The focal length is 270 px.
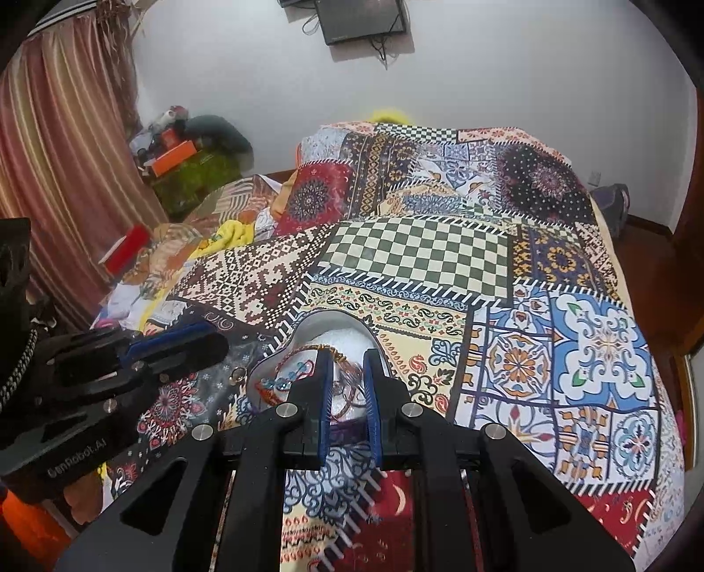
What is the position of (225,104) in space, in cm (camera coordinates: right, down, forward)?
(-74.5, -117.8, 130.3)

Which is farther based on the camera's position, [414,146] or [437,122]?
[437,122]

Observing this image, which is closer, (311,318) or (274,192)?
(311,318)

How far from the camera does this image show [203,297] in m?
0.316

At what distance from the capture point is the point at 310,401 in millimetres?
85

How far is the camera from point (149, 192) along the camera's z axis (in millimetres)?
1402

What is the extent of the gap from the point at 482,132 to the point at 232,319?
771 mm

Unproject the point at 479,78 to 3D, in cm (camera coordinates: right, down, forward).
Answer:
(64.6, -100.3, 86.6)

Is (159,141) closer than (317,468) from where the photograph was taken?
No

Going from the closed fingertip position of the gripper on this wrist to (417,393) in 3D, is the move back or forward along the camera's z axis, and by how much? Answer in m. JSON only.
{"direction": "forward", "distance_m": 0.056}

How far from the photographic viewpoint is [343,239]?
31.5cm

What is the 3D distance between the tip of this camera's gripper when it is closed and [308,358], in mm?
67

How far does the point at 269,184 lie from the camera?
971mm

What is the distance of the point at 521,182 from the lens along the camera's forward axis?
48.4 cm

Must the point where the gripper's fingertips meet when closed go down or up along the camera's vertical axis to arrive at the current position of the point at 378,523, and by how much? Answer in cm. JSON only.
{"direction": "down", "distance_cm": 9.6}

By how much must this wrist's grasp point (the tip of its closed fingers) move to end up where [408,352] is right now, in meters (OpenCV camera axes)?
(0.052, 0.013, 0.085)

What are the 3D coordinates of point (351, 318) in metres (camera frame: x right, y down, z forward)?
(0.007, 0.021, 0.204)

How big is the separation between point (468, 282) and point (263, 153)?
169.4 cm

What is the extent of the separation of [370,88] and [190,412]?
4.806 feet

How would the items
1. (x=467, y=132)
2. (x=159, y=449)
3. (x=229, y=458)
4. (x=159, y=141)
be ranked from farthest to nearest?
(x=159, y=141)
(x=467, y=132)
(x=159, y=449)
(x=229, y=458)

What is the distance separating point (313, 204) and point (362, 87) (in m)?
0.983

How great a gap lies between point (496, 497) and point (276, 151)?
1.796m

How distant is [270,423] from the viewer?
0.236ft

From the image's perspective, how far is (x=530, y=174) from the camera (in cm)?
47.5

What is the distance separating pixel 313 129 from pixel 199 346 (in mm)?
1559

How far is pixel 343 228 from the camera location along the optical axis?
0.330 metres

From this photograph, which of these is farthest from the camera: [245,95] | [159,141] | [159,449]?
[245,95]
